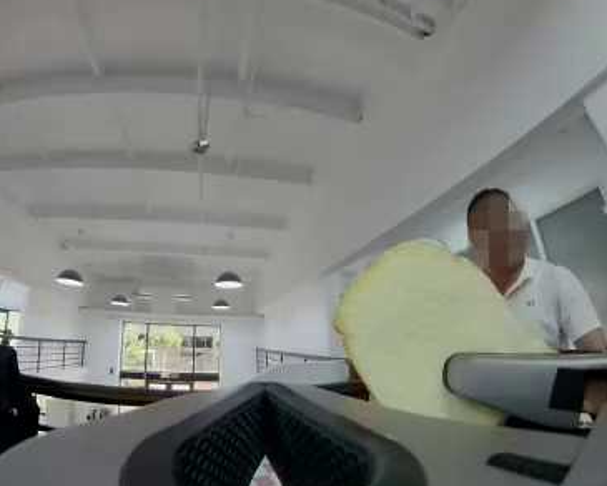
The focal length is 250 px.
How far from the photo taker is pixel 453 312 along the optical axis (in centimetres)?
14.8

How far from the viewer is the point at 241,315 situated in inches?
244.78

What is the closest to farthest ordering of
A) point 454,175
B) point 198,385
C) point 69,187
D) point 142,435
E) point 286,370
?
point 142,435 → point 454,175 → point 286,370 → point 69,187 → point 198,385

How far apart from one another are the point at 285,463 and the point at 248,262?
5727 millimetres

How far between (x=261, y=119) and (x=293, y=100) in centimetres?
48.2

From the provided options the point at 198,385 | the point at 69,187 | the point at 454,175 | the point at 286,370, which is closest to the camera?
the point at 454,175

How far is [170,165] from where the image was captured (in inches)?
118.57

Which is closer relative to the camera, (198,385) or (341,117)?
(341,117)

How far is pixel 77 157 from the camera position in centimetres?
254.3

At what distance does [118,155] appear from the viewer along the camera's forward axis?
8.994 ft

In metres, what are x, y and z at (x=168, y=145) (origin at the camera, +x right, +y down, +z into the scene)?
(-1.661, -1.270, 2.800)

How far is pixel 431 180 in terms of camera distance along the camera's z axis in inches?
74.09

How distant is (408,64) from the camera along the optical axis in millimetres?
2002

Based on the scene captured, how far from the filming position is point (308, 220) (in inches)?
155.18

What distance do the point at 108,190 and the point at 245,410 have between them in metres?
4.41

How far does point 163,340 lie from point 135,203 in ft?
12.39

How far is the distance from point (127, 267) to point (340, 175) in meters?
5.16

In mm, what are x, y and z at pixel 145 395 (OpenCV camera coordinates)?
(-600, 594, 750)

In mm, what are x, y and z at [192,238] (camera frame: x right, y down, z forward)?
(-2214, -106, 4688)

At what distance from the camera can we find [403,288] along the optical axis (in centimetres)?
16.3

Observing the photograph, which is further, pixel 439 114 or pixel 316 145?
pixel 316 145

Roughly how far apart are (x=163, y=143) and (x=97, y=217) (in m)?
2.08

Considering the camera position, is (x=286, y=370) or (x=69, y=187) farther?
(x=69, y=187)
